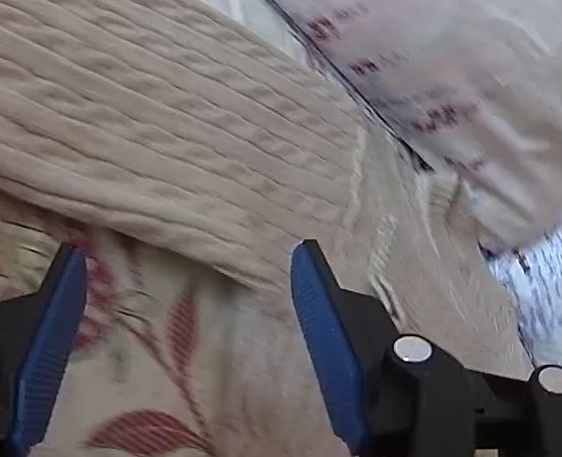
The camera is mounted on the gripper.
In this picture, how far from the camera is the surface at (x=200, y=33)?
8.4 in.
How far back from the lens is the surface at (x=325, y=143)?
10.5 in.
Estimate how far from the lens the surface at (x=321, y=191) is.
10.0 in.
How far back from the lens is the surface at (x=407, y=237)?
12.8 in.
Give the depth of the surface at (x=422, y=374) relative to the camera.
3.1 in.
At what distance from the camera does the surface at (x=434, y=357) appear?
3.3 in.
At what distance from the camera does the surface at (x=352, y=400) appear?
3.2 in.
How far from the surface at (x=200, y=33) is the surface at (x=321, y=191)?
3.8 in.
